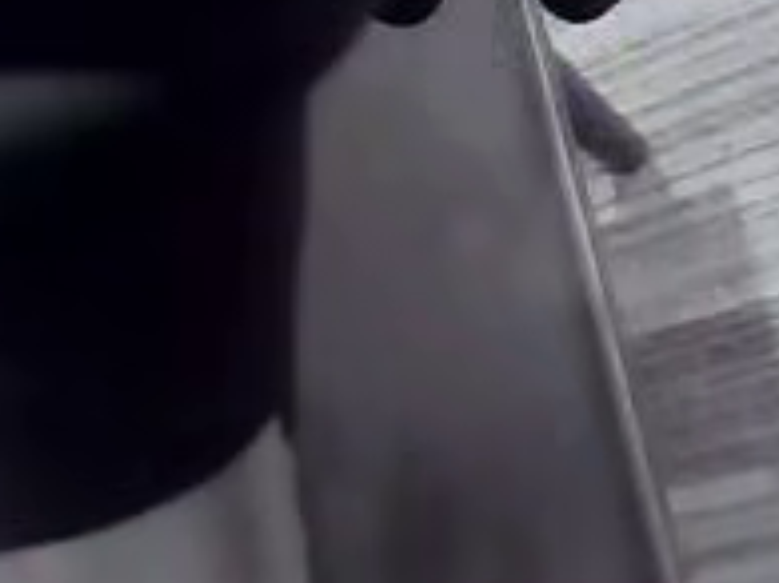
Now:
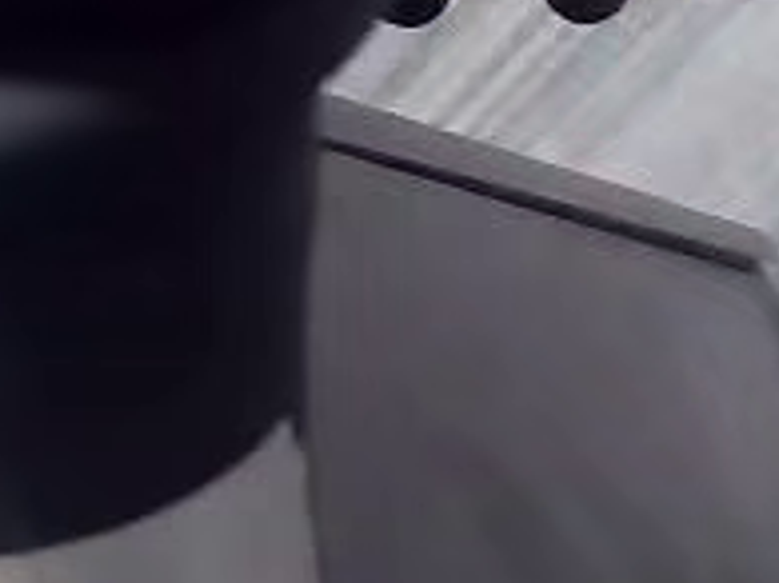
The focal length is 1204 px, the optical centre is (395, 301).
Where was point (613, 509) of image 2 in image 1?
out of view
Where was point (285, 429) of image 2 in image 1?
on the gripper
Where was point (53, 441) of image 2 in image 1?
on the gripper
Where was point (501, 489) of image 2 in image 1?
out of view
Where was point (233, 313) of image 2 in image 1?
on the gripper
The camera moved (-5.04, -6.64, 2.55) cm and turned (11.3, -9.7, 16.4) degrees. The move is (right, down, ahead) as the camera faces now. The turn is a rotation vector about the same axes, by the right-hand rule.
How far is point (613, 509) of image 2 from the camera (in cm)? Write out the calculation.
Same point in image 1: out of view, so can't triangulate
Estimated depth: about 25.7 cm
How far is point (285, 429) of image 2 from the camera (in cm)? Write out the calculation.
Same point in image 1: it moves with the camera, so can't triangulate
Estimated depth: about 7.0 cm
